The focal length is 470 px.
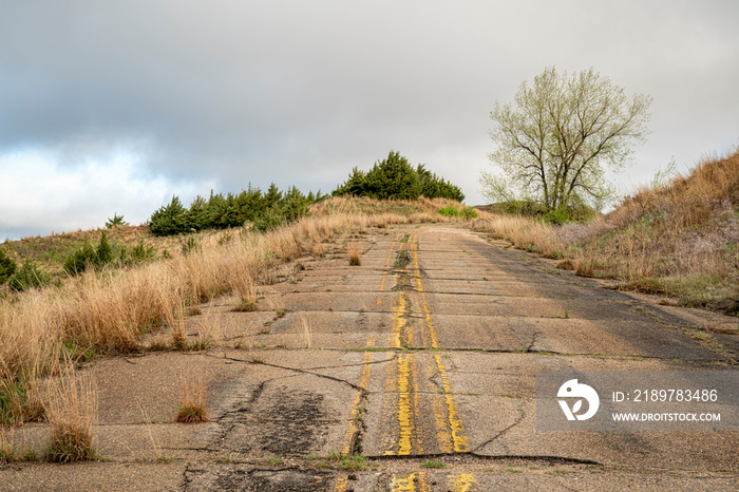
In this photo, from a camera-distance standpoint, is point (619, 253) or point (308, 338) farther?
point (619, 253)

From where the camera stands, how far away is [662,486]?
329 cm

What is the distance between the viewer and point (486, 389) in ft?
17.0

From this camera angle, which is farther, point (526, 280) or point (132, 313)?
point (526, 280)

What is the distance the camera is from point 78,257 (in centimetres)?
2022

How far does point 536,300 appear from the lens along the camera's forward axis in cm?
996

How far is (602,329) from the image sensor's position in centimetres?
771

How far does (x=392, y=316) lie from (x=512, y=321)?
6.96 feet

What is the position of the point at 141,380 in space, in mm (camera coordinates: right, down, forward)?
(-2690, 1592, 5570)

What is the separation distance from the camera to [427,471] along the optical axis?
11.5ft

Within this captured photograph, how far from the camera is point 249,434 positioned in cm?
421

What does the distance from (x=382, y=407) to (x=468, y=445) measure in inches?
40.1

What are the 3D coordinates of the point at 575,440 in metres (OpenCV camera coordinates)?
(1.77, 1.67, 4.04)

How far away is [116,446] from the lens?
399 cm

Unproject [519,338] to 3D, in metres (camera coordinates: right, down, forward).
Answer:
(2.33, 1.43, 7.30)

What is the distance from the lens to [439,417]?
4.43 m

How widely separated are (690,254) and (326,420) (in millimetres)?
12059

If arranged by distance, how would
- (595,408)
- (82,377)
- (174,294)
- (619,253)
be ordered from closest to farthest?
(595,408)
(82,377)
(174,294)
(619,253)

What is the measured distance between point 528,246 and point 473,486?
60.1 feet

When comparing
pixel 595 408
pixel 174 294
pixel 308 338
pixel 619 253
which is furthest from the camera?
pixel 619 253

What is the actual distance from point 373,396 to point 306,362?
1.53 m

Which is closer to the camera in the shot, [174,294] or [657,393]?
[657,393]

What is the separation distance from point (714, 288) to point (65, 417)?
37.0 feet
